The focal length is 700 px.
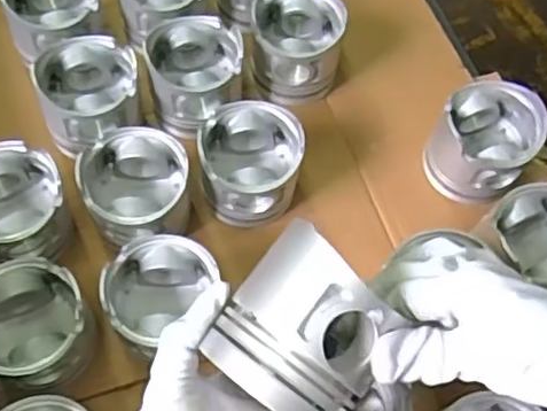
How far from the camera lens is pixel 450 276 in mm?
391

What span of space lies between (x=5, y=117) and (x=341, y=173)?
352 millimetres

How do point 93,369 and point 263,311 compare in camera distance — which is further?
point 93,369

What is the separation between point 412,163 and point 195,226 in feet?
0.748

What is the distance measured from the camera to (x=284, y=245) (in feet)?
1.298

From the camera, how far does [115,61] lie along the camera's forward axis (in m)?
0.687

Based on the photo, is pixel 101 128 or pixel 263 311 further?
pixel 101 128

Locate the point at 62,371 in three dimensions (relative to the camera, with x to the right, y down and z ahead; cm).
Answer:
(-16.9, 13.3, 56.6)

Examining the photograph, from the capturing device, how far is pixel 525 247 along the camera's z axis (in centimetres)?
65.2

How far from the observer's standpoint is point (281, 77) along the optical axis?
0.711m

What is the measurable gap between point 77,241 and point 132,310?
0.101 meters

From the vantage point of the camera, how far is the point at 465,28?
1.697 metres

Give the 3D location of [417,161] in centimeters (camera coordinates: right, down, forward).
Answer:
(14.7, -4.5, 71.3)

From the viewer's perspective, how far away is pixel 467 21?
1697 mm

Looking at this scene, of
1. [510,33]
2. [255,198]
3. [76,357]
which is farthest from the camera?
[510,33]

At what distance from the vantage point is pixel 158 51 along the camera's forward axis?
69.1 centimetres

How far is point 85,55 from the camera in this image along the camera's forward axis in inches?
26.46

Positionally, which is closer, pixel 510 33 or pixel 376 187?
pixel 376 187

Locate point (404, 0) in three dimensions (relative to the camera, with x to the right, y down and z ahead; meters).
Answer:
(0.151, -0.237, 0.809)

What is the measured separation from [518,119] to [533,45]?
3.666ft

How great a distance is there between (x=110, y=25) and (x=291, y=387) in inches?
20.11

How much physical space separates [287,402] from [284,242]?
87 mm

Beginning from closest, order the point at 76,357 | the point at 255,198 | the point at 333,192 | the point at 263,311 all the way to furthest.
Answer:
the point at 263,311 → the point at 76,357 → the point at 255,198 → the point at 333,192
